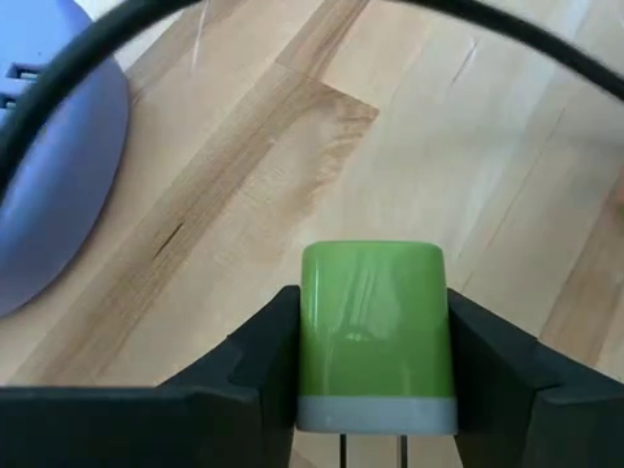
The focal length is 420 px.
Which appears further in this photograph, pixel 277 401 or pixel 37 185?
pixel 37 185

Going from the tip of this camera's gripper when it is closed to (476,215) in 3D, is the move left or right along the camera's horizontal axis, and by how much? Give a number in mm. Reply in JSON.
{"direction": "right", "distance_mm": 34}

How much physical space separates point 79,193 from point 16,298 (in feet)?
0.107

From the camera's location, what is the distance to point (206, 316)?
11.1 centimetres

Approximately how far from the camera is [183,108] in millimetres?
135

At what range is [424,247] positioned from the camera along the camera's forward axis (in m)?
0.088

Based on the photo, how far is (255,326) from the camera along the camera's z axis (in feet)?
0.265

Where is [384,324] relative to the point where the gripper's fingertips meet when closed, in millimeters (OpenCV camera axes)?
(2, -2, -27)

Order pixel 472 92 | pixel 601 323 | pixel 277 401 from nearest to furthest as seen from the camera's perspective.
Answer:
pixel 277 401 < pixel 601 323 < pixel 472 92

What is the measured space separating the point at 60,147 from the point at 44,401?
0.094 meters

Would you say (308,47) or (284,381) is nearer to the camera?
(284,381)

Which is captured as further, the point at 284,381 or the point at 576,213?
the point at 576,213

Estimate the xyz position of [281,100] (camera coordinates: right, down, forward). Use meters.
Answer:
(-0.010, -0.042, 0.134)

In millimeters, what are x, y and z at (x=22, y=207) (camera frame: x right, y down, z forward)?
(-73, -7, 107)

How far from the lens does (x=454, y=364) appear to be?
8.1cm

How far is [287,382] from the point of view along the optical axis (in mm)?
79

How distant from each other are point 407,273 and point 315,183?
0.155 ft

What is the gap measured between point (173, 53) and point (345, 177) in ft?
0.243

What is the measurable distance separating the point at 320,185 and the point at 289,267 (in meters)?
0.026

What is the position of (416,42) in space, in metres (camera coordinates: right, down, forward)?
(0.035, -0.063, 0.139)

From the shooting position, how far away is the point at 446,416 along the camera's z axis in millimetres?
77

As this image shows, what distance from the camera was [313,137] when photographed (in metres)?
0.129

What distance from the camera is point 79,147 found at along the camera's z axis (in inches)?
4.43

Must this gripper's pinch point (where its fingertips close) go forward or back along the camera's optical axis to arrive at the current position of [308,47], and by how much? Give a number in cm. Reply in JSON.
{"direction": "forward", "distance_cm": 3.1}

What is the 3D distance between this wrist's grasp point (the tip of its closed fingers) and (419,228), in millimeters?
29

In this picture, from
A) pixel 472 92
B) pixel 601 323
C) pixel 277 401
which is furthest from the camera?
pixel 472 92
